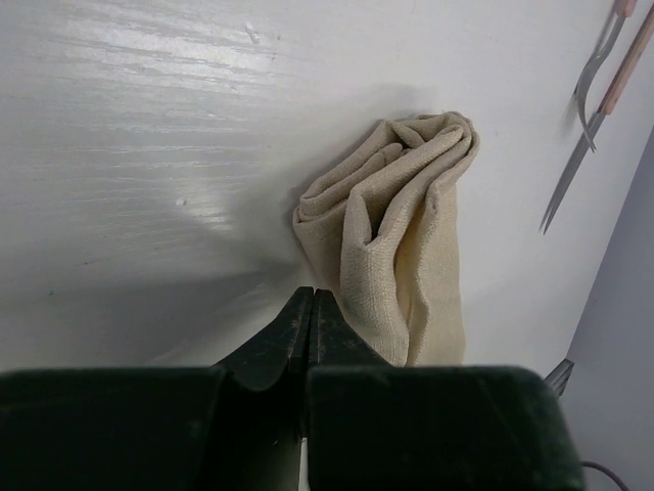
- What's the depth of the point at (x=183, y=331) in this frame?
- 0.138 m
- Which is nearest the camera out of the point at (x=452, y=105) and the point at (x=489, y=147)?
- The point at (x=452, y=105)
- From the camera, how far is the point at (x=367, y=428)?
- 0.031 m
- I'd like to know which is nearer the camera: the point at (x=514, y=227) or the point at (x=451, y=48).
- The point at (x=451, y=48)
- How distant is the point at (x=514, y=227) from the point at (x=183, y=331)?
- 0.263 m
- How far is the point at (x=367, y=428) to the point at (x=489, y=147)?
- 0.242 m
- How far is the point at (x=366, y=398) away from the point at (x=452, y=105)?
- 0.197 m
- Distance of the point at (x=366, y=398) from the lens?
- 0.032 m
